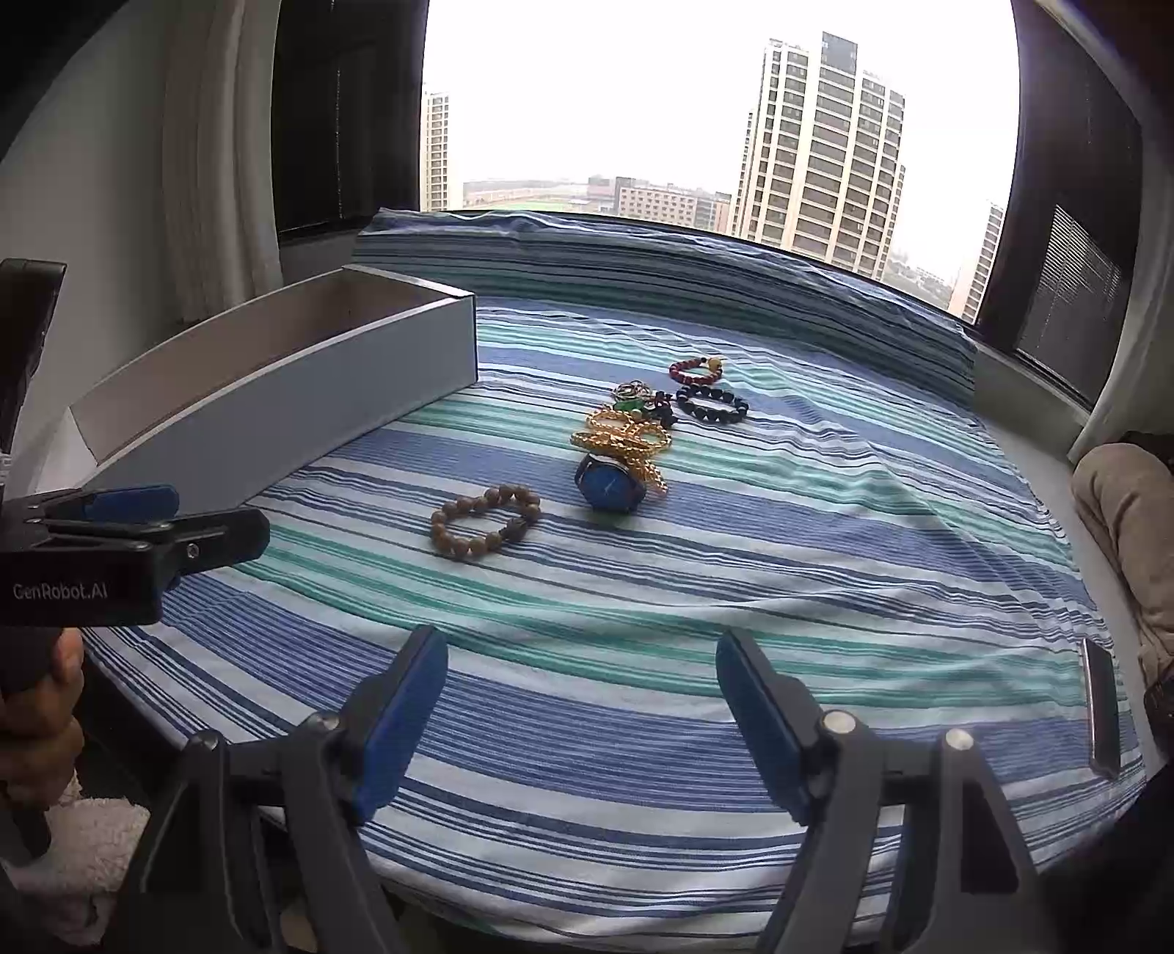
So how long's the blue-faced watch seen at 611,483? Reply in plain English.

The longest visible dimension of the blue-faced watch seen at 611,483 is 2.0 inches.

What's the minimum gripper opening that fits around the blue-faced watch seen at 611,483? Reply in plain English.

The true width of the blue-faced watch seen at 611,483 is 1.4 inches.

Checking: how far is the white open box seen at 294,397 from my camera right now? Reply in plain English.

The white open box seen at 294,397 sits 12.1 inches from the camera.

